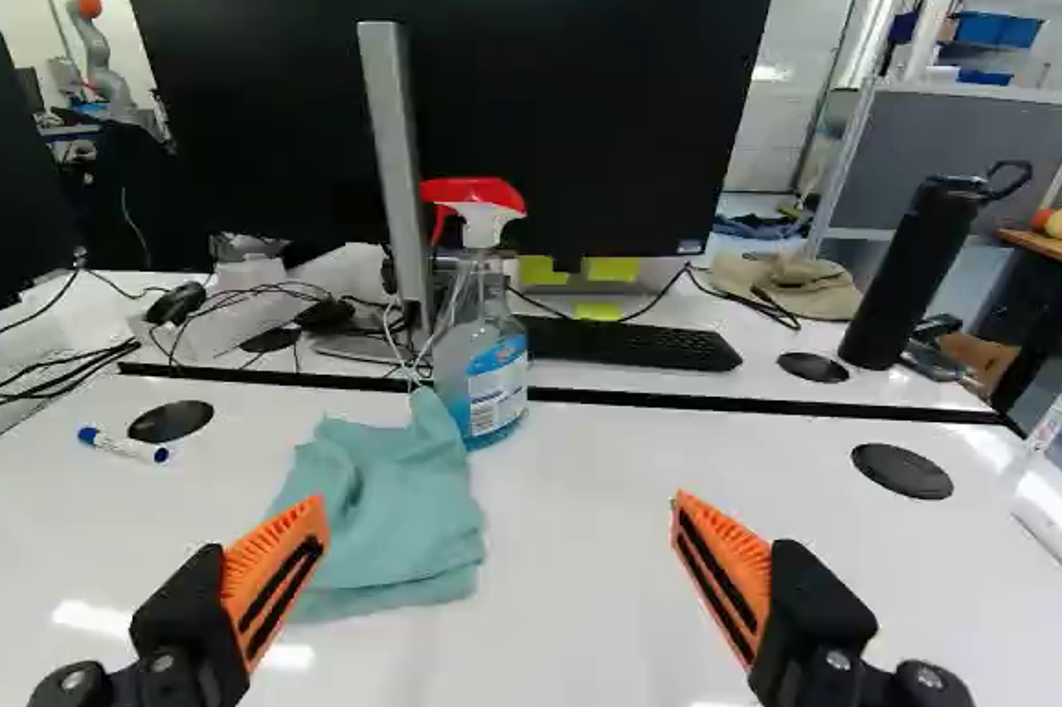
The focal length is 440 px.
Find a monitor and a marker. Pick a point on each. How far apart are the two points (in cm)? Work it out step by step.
Monitor: pixel (498, 100), depth ≈ 50.6 cm
Marker: pixel (124, 447), depth ≈ 47.3 cm
Difference across the image ≈ 57.4 cm
Depth difference = 50.6 − 47.3 = 3.3 cm
Distance = √(difference across the image² + depth difference²) = √(57.4² + 3.3²) = 57.5 cm
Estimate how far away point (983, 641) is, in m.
0.30
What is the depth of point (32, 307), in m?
0.90
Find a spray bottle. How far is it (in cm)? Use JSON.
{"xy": [495, 362], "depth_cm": 44.0}
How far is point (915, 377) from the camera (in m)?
0.61
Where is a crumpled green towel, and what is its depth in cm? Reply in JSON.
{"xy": [388, 515], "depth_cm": 36.9}
